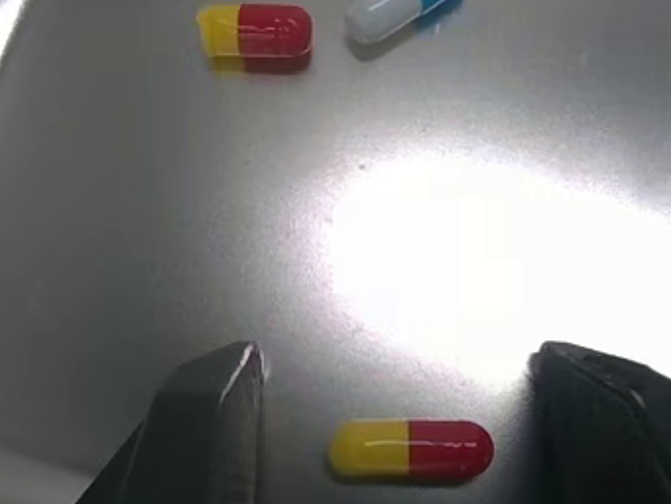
**Question:** In this picture, how far from the camera is the red-yellow capsule at (410,449)? Measure in cm. A rough figure will do.
**Answer:** 10cm.

**Question:** Give the 3D distance separating point (520,406) and the red-yellow capsule at (410,449). Measure in cm. A rough figure will do.
**Answer:** 2cm.

**Question:** Would you say point (429,65) sits under 30cm away from the camera? (Y/N)
**Answer:** Y.

**Question:** Distance between point (193,272) and point (465,278) please
Measure in cm. A rough figure will do.
**Answer:** 4cm.

**Question:** point (290,258) further than 5cm from cam
(Y/N)
**Answer:** Y.

**Question:** Looking at this photo, what's the depth of point (465,278)? Measure in cm. A rough figure will do.
**Answer:** 11cm.

